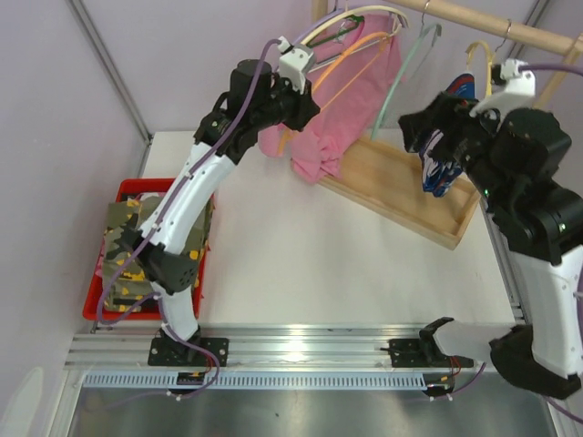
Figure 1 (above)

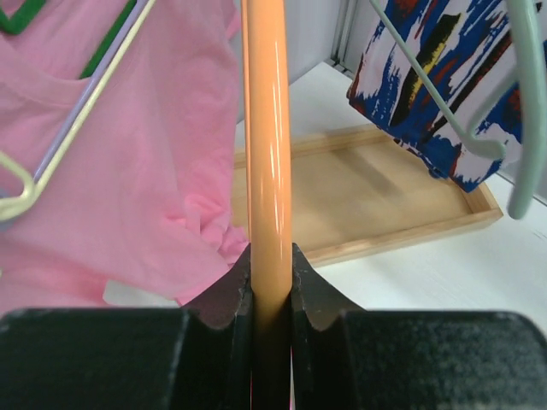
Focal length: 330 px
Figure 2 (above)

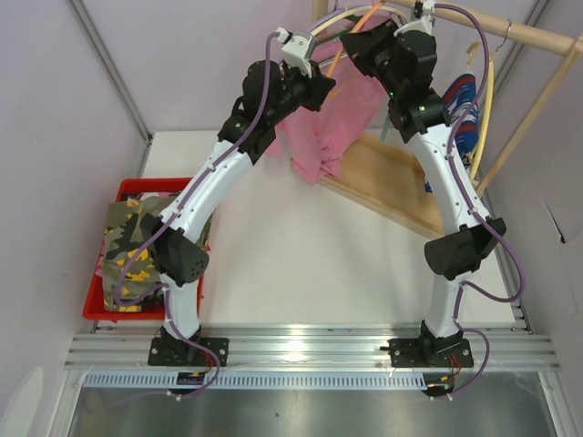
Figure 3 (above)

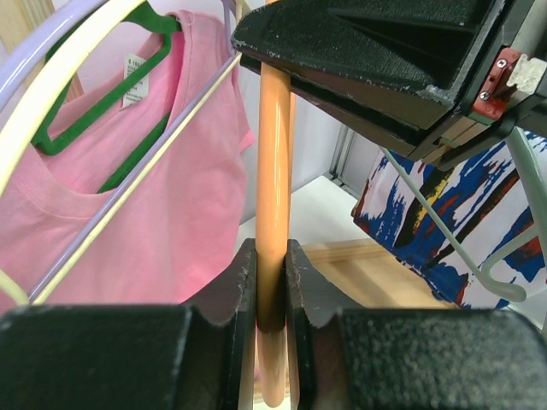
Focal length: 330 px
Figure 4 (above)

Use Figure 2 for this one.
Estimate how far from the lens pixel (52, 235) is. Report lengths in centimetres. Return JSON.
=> {"result_cm": 22.3}
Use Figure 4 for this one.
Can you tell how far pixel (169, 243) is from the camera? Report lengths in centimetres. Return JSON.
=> {"result_cm": 39.2}
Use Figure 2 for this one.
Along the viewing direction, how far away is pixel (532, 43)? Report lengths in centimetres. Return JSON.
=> {"result_cm": 14.0}
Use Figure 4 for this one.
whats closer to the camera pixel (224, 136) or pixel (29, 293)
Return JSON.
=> {"result": "pixel (29, 293)"}
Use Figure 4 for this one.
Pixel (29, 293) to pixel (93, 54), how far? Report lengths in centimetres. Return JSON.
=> {"result_cm": 15.7}
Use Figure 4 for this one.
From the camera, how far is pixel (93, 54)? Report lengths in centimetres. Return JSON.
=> {"result_cm": 22.4}
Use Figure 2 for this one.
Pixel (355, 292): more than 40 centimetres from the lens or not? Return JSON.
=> {"result": true}
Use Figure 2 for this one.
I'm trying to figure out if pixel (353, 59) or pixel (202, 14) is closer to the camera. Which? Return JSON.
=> {"result": "pixel (202, 14)"}
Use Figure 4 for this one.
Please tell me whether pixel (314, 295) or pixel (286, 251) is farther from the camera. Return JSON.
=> {"result": "pixel (286, 251)"}
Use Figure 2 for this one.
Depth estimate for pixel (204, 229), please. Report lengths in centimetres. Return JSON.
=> {"result_cm": 51.2}
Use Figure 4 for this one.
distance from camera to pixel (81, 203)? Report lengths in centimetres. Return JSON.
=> {"result_cm": 21.1}
